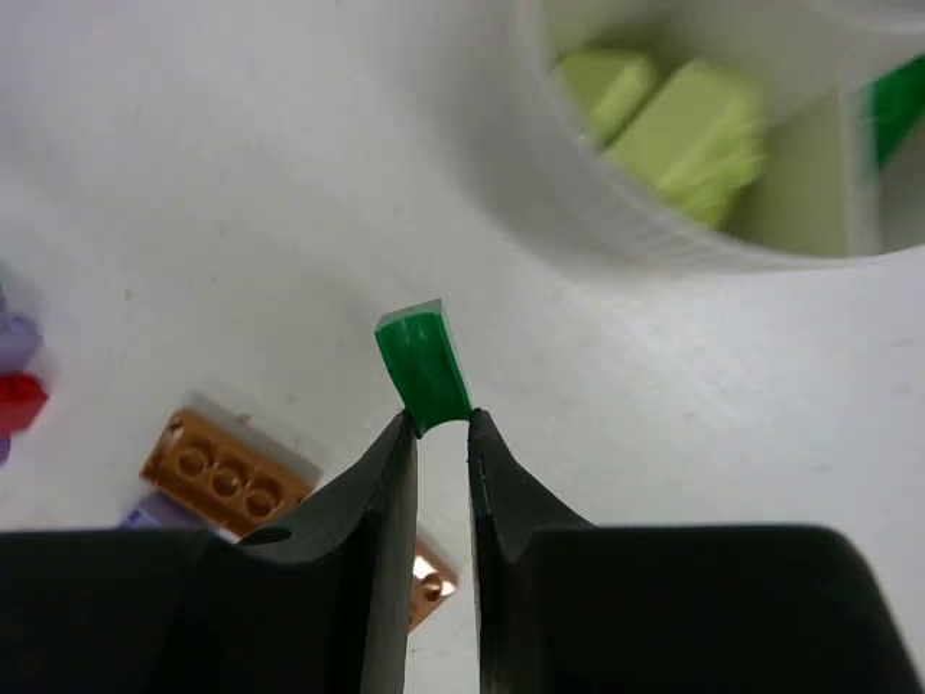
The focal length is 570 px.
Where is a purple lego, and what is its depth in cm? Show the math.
Position in the image: (20, 339)
Edge pixels: (20, 314), (20, 370)
Apparent size = 370 - 314 = 56 px
True size ~ 2.3 cm
Depth = focal length * true size / apparent size = 570 * 2.3 / 56 = 23.4 cm
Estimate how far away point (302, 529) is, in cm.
7.6
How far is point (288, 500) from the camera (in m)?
0.23
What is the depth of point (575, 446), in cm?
23.5
